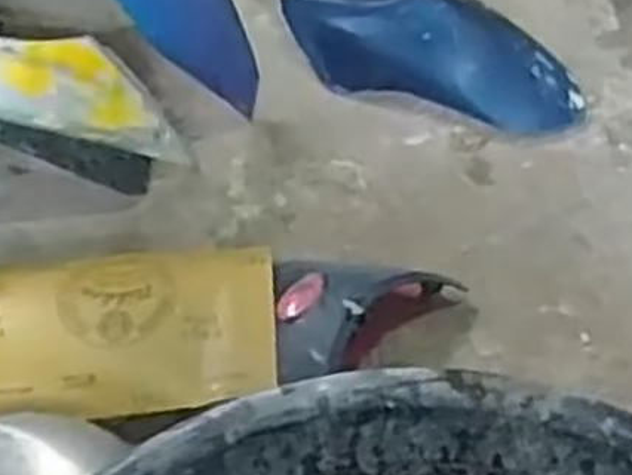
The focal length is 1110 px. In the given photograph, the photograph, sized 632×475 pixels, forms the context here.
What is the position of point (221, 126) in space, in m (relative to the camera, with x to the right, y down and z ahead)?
(-0.090, -0.107, 1.080)

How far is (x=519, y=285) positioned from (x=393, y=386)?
0.362 meters

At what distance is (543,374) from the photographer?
33.17 inches

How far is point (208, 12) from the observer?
98.4 cm

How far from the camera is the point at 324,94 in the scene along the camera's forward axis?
3.570 feet

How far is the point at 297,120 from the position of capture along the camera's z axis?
42.18 inches

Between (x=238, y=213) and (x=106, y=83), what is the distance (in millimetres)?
158

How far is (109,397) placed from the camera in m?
0.800

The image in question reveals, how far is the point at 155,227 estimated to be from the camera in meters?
0.978

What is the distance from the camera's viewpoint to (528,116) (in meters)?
1.052

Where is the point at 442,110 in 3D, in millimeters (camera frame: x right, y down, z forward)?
(123, -123, 1065)

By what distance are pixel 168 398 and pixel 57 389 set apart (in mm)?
77

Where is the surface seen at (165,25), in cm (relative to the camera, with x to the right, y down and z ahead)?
(-12.7, -17.9, 94.6)

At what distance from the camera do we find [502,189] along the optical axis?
39.82 inches

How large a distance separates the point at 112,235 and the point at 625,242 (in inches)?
17.33

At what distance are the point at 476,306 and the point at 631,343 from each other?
0.126m

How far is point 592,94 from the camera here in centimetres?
108.7
